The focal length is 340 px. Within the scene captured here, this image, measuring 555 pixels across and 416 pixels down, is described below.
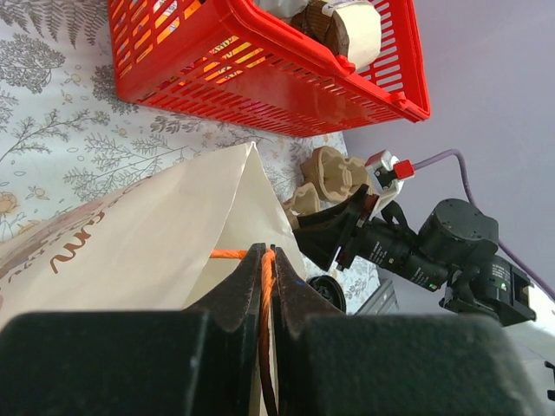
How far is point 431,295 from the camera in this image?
2.849 ft

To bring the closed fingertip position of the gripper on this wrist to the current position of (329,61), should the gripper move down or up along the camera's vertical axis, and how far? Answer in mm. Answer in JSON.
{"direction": "up", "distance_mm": 152}

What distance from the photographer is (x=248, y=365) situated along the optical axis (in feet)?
0.169

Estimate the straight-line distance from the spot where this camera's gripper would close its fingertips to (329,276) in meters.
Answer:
0.511

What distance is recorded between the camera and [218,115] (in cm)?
47.8

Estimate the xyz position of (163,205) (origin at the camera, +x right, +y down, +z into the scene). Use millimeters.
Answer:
(-64, -3, 202)

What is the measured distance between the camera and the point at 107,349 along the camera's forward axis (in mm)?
31

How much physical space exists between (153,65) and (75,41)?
4.87 inches

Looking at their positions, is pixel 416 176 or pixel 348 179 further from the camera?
pixel 416 176

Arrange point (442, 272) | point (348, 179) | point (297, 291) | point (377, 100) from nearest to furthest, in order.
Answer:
point (297, 291) → point (442, 272) → point (377, 100) → point (348, 179)

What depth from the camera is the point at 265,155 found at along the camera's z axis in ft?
1.965

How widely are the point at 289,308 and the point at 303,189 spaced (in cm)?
45.5

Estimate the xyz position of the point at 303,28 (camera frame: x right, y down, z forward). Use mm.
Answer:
(51, -279, 515)

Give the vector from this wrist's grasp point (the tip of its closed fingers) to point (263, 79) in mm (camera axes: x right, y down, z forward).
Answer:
(-7, -158, 212)

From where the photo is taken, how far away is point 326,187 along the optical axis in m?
0.693

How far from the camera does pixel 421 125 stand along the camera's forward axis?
77.0 cm

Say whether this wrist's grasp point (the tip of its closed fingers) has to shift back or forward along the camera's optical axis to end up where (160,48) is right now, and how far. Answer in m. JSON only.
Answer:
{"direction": "forward", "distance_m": 0.160}

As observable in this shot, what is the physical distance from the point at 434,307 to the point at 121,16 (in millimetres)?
898

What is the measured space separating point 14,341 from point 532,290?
49.5 cm

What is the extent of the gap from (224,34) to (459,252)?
318 mm

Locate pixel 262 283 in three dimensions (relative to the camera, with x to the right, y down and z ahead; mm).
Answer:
(-2, 21, 98)

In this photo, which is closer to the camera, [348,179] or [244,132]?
[244,132]

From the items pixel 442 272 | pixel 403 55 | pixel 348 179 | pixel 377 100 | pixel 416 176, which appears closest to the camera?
pixel 442 272

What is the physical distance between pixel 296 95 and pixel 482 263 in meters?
0.289

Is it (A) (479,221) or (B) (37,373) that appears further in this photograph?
(A) (479,221)

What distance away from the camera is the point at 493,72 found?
0.668 meters

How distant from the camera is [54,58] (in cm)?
35.5
